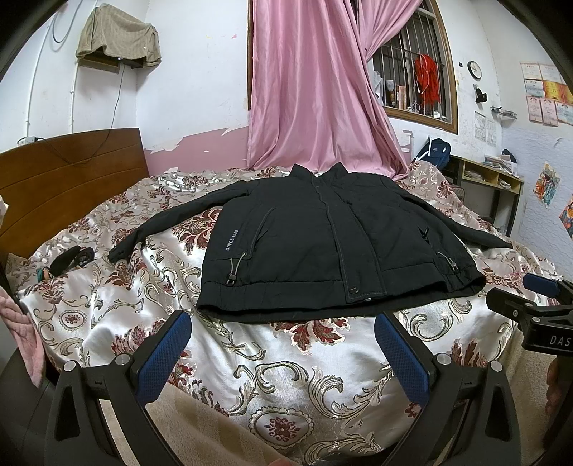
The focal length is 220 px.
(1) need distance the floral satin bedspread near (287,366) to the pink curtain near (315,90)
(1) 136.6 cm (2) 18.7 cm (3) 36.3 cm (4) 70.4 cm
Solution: 1
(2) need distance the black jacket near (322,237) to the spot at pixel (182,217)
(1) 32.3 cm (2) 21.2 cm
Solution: 1
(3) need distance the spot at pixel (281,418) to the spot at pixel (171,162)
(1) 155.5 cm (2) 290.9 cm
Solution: 1
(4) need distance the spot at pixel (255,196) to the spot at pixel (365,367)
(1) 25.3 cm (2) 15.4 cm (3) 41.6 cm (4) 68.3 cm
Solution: 3
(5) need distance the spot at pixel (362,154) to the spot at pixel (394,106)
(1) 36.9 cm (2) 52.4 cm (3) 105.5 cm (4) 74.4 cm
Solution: 2
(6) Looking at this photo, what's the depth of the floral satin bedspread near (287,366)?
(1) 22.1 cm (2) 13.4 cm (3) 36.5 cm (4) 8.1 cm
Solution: 1
